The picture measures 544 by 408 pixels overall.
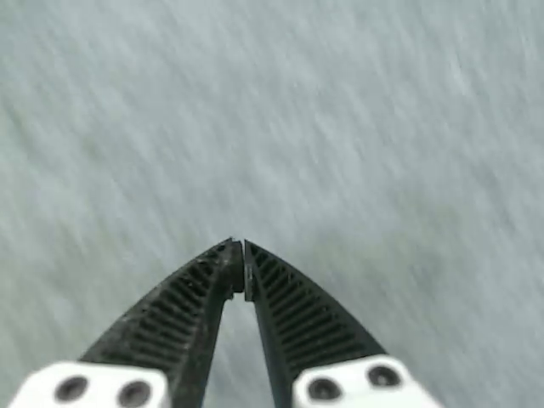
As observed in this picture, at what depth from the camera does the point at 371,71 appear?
22.1cm

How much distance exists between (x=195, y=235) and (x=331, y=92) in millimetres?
108

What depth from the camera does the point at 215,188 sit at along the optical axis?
0.195 m

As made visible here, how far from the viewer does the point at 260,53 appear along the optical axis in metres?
0.207

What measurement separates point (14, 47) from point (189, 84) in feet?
0.268

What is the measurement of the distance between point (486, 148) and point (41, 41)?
0.247 m

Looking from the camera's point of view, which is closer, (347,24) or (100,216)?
(100,216)

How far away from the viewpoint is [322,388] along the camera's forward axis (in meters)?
0.077

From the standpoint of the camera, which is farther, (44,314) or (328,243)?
(328,243)

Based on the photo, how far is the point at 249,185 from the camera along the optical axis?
19.9 cm

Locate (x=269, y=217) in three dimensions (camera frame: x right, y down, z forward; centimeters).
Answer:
(0.2, 0.9, 20.0)

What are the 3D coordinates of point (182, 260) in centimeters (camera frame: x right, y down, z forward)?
(-4.1, 3.0, 18.8)

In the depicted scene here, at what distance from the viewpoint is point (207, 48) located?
0.660 ft

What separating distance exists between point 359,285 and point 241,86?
12.2 cm

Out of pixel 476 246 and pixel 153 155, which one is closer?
pixel 153 155

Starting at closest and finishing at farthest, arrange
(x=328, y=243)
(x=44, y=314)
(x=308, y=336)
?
(x=308, y=336) < (x=44, y=314) < (x=328, y=243)

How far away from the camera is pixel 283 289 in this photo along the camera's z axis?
109 mm

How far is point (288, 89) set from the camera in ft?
0.684

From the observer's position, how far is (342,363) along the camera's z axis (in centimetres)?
8.2

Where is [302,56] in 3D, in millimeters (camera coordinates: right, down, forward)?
(19, -78, 212)

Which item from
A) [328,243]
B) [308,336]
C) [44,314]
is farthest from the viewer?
[328,243]

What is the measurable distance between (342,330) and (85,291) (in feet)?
0.436

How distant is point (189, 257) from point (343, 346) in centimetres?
11.6
